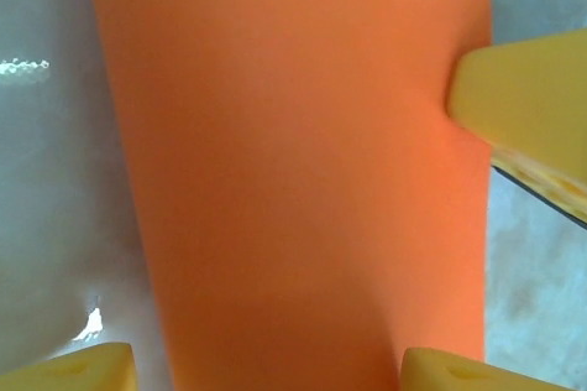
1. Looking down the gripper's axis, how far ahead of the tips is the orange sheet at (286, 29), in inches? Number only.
0.3
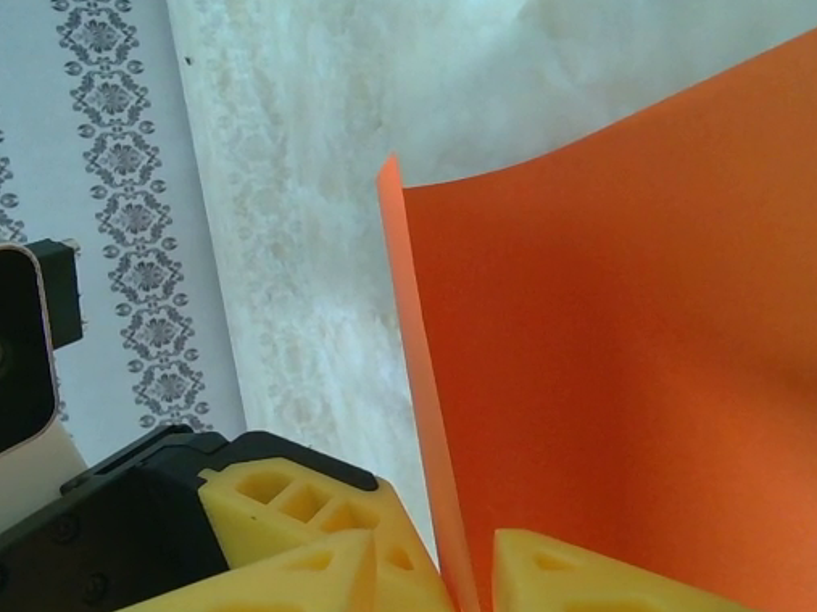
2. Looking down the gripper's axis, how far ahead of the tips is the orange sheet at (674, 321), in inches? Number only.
1.3
